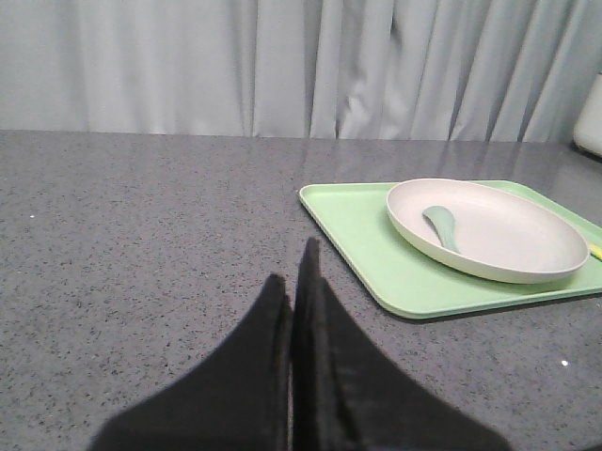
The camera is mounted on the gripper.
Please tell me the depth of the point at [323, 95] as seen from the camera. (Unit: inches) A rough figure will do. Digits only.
32
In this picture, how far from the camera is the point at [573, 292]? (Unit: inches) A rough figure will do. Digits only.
18
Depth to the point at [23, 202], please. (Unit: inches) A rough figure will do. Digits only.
20
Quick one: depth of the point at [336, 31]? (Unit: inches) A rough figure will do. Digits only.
30
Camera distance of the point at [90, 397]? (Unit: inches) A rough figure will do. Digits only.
12
